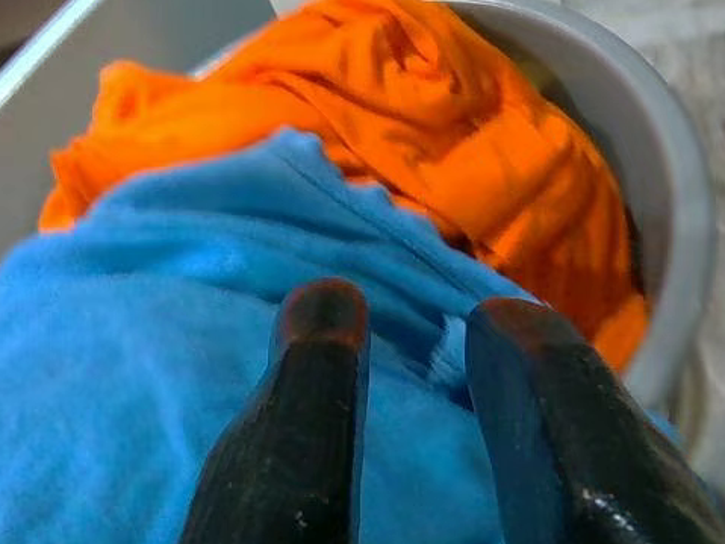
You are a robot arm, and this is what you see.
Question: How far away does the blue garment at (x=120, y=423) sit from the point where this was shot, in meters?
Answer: 0.146 m, roughly.

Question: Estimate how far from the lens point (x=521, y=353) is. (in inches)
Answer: Roughly 3.0 in.

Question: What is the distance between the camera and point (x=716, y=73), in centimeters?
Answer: That's 96.4 cm.

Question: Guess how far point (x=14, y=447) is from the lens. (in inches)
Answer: That's 5.9 in.

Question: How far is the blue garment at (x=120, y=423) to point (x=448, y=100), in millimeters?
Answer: Roughly 173 mm in a straight line.

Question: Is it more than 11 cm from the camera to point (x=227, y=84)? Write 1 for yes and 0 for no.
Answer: 1

